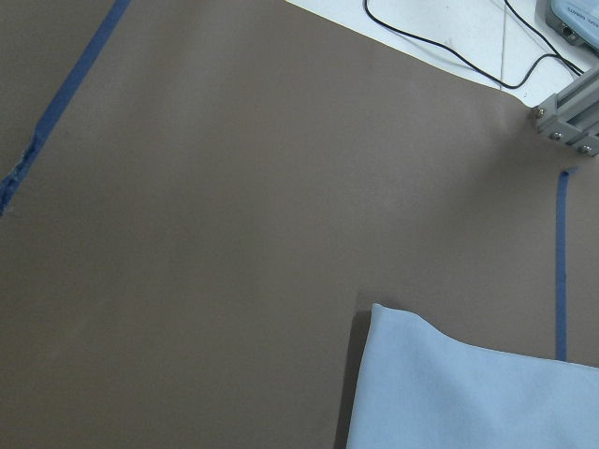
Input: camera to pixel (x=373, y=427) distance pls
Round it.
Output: It's about 0.27 meters away.
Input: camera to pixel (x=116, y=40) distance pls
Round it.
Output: It's about 0.32 meters away.
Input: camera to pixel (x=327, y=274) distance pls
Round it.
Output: It's about 0.30 meters away.
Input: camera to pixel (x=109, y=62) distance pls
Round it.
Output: It's about 0.31 meters away.
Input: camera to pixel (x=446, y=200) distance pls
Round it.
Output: It's about 0.35 meters away.
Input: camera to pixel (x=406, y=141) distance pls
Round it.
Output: It's about 0.36 meters away.
